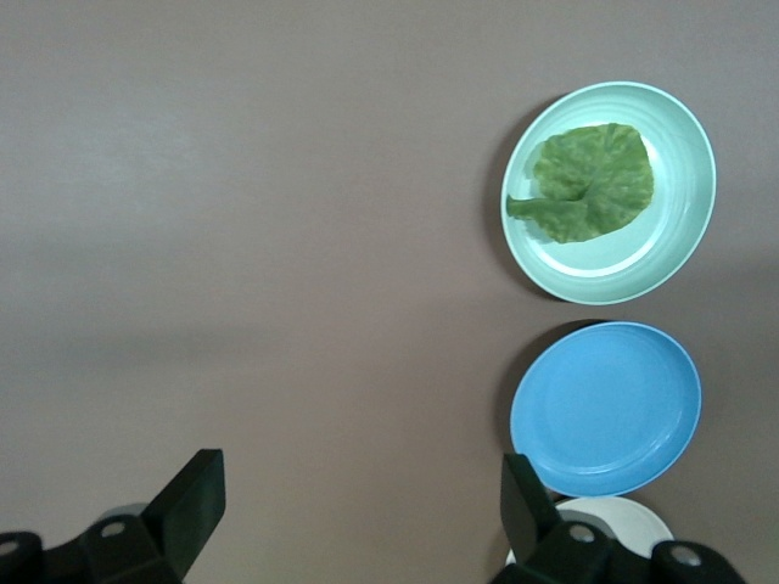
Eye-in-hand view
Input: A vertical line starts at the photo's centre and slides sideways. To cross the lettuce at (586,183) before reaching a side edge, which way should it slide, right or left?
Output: right
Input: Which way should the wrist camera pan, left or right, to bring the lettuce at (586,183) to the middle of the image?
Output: right
